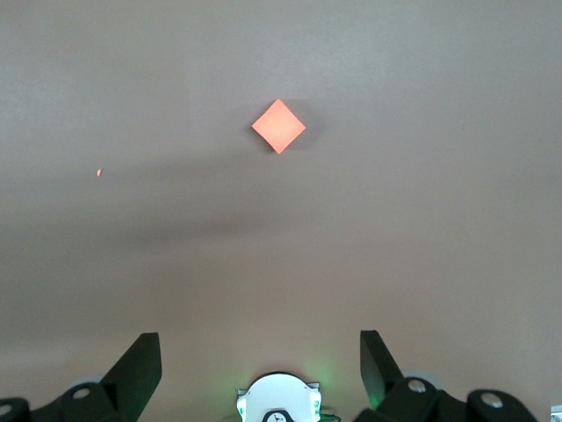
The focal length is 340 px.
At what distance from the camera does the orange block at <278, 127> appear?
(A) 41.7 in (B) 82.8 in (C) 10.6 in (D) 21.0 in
D
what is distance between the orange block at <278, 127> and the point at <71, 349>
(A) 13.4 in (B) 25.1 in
B
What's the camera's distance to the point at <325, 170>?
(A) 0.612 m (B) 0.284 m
A
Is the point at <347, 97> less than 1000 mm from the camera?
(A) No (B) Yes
B
